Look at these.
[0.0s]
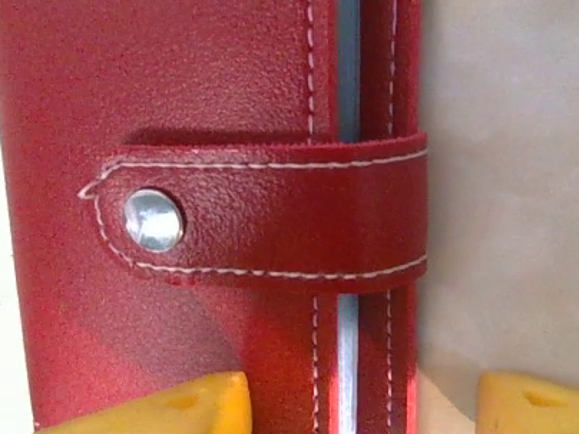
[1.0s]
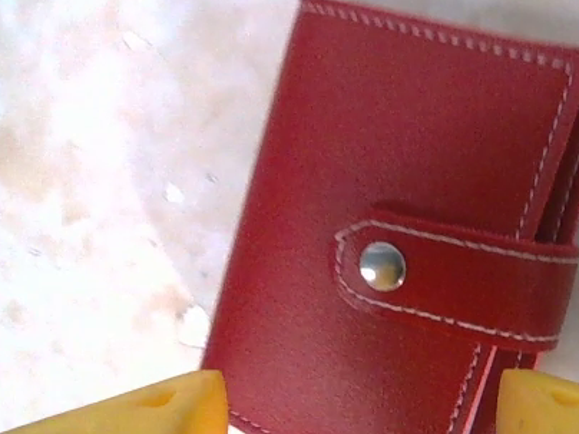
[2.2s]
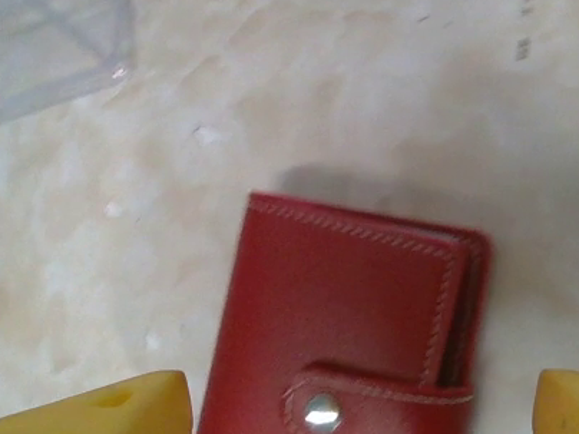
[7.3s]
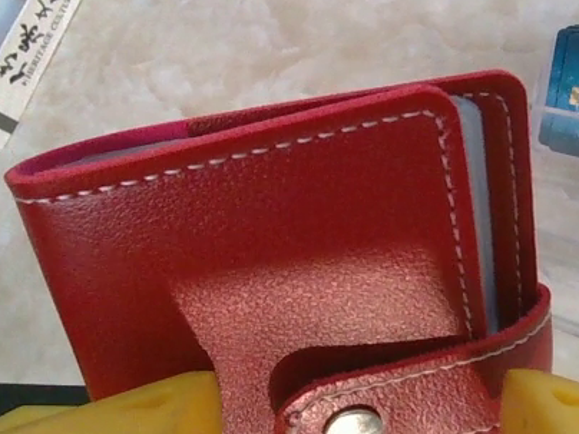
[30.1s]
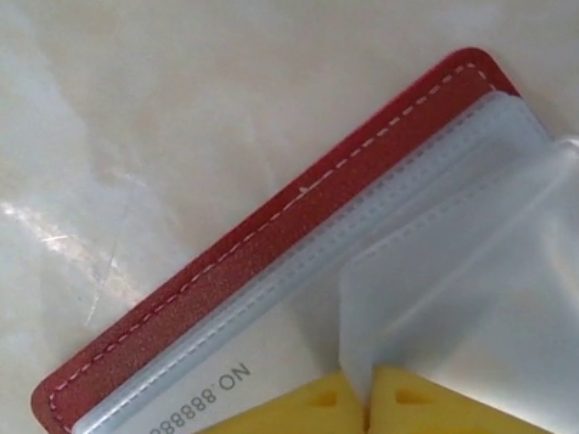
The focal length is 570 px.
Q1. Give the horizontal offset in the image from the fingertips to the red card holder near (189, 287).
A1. Left by 32 mm.

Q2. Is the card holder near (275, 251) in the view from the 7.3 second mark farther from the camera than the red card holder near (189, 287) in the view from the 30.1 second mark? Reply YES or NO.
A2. NO.

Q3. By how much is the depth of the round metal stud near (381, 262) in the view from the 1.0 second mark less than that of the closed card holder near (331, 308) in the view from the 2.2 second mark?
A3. 40 mm.

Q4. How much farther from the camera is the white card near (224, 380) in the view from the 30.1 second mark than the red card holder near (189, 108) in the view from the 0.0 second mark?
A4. 23 mm.

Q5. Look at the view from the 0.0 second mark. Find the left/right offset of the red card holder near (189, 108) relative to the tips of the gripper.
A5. Left by 25 mm.

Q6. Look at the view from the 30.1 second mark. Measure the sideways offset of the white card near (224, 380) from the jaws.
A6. Left by 25 mm.

